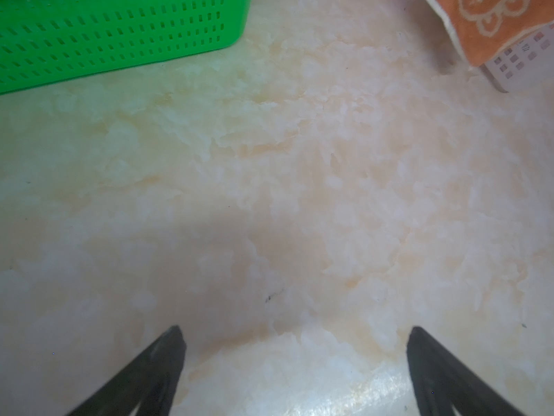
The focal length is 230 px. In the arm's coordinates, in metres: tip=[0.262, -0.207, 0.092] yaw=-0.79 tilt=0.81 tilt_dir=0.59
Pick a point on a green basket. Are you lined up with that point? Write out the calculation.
Green basket: pixel (37, 42)
Where the gripper would land, going straight down: (268, 318)
Offset right in the picture ≈ -0.168 m
Offset up in the picture ≈ 0.170 m
Picture right, in the arm's axes = (cos(yaw), sin(yaw)) = (cos(-0.79), sin(-0.79)) = (0.704, -0.710)
Picture up, in the arm's axes = (-sin(yaw), cos(yaw)) = (0.710, 0.704)
Move = offset right * picture right + offset up * picture up = -0.168 * (0.704, -0.710) + 0.170 * (0.710, 0.704) = (0.002, 0.239) m
Target = tip + move = (0.262, -0.207) + (0.002, 0.239) = (0.264, 0.032) m
Length of the move = sqrt(0.002^2 + 0.239^2) = 0.239 m
Lined up (within 0.02 m)? 0.239 >= 0.02, so no
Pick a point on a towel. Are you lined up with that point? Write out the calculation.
Towel: pixel (485, 25)
Where the gripper would land, going straight down: (268, 318)
Offset right in the picture ≈ 0.198 m
Offset up in the picture ≈ 0.250 m
Picture right, in the arm's axes = (cos(yaw), sin(yaw)) = (cos(-0.79), sin(-0.79)) = (0.704, -0.710)
Picture up, in the arm's axes = (-sin(yaw), cos(yaw)) = (0.710, 0.704)
Move = offset right * picture right + offset up * picture up = 0.198 * (0.704, -0.710) + 0.250 * (0.710, 0.704) = (0.317, 0.035) m
Target = tip + move = (0.262, -0.207) + (0.317, 0.035) = (0.579, -0.172) m
Length of the move = sqrt(0.317^2 + 0.035^2) = 0.319 m
Lined up (within 0.02 m)? 0.319 >= 0.02, so no
